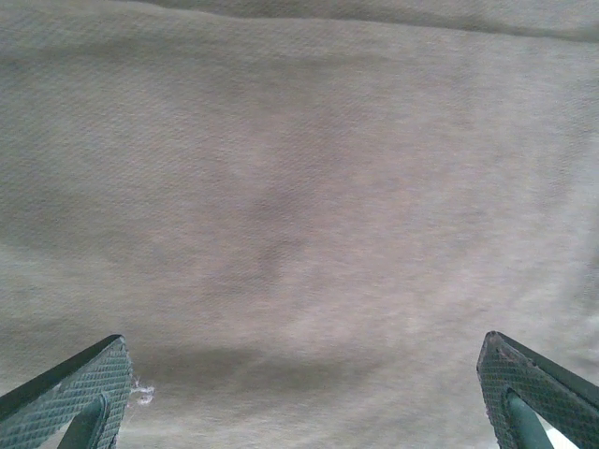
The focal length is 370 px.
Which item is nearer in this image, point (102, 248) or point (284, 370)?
point (102, 248)

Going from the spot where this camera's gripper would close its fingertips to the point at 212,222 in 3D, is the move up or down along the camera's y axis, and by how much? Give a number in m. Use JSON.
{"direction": "up", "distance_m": 0.035}

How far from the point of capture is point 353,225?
0.147 metres

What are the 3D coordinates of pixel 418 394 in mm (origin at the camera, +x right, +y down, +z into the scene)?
(68, 94, 207)

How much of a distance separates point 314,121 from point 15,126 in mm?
89

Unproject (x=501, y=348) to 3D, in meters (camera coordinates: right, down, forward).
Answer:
(0.047, 0.028, 0.085)

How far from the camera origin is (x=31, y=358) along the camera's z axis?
0.137 metres

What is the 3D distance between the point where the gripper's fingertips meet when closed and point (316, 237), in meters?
0.057

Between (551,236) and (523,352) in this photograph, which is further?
(551,236)

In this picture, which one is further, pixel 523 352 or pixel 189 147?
pixel 189 147

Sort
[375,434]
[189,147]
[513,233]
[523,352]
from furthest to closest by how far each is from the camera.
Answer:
[375,434] > [513,233] > [189,147] > [523,352]

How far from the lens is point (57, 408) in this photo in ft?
0.225

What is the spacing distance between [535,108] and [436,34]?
0.056 metres

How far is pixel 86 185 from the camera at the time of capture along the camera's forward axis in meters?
0.115

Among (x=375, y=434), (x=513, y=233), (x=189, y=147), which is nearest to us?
(x=189, y=147)

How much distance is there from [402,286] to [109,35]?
0.475 feet

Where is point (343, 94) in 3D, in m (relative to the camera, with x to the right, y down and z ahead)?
(0.015, -0.045, 0.123)

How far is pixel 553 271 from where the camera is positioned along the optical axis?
18.9cm

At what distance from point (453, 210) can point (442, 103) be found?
0.047 meters

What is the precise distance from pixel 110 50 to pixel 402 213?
11.5 cm

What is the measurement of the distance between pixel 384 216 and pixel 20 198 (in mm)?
126

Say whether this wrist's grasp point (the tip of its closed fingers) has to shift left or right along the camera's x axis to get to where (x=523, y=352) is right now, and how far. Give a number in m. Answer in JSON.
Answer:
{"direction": "right", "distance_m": 0.047}

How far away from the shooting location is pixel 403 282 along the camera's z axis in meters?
0.166

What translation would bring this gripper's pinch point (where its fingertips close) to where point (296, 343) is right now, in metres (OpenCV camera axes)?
(-0.003, 0.020, 0.071)

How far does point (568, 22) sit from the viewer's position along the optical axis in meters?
0.132

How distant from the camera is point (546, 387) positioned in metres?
0.069

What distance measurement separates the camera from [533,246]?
0.178m
